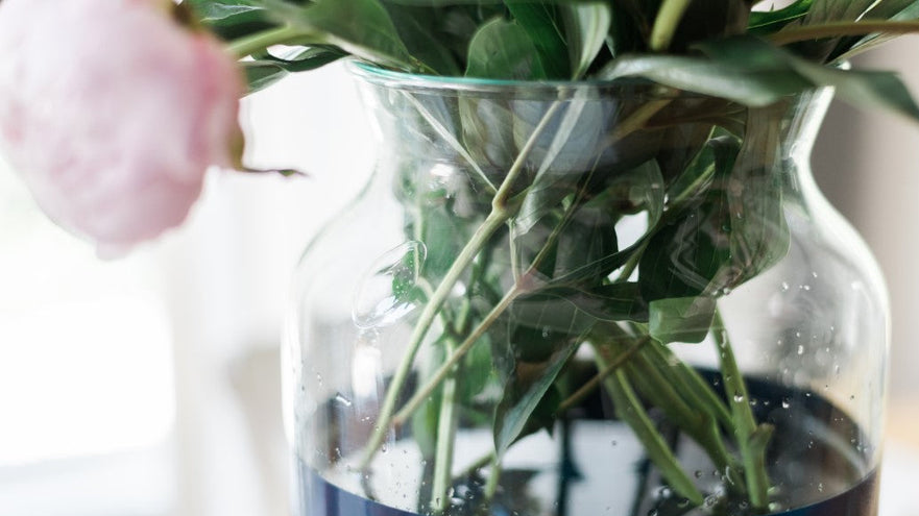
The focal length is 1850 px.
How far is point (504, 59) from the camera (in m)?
0.549
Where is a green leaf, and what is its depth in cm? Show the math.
Pixel: (767, 75)
Endpoints: (613, 62), (911, 97)
Span in pixels = √((911 − 613)² + (97 − 62)²) = 300 px
True span ≈ 8.0 cm
Distance = focal length × true span ÷ span in pixels = 1850 × 8.0 ÷ 300 = 49.3 cm
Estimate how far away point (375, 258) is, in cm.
63.1
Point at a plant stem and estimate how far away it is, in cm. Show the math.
Pixel: (446, 287)
Endpoints: (360, 466), (552, 104)
Span in pixels = √((552 − 360)² + (466 − 104)²) = 410 px
True span ≈ 13.1 cm
Distance = focal length × true span ÷ span in pixels = 1850 × 13.1 ÷ 410 = 59.1 cm
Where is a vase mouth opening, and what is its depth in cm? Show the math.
Pixel: (522, 84)
Endpoints: (351, 72), (829, 93)
Span in pixels = √((829 − 351)² + (93 − 72)²) = 478 px
True span ≈ 14.2 cm
Distance = focal length × true span ÷ span in pixels = 1850 × 14.2 ÷ 478 = 55.0 cm
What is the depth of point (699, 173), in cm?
58.6
